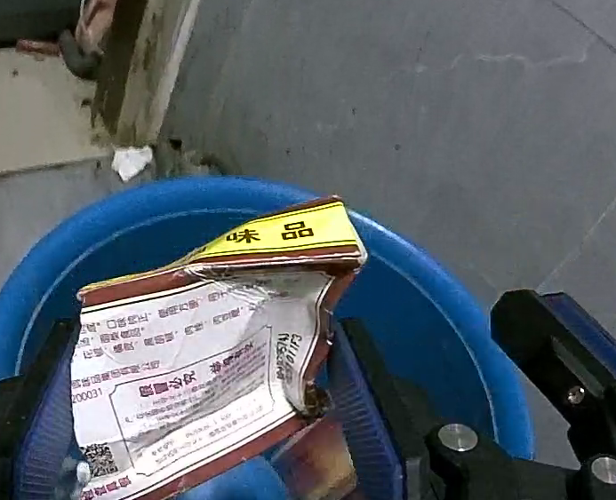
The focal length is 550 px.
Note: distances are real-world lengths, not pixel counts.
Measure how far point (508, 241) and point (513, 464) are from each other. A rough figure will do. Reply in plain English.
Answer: That's roughly 0.56 meters.
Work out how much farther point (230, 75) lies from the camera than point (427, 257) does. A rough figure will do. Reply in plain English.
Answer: Depth difference is 0.54 meters.
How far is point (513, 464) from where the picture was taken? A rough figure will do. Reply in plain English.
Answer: It's 0.08 meters away.
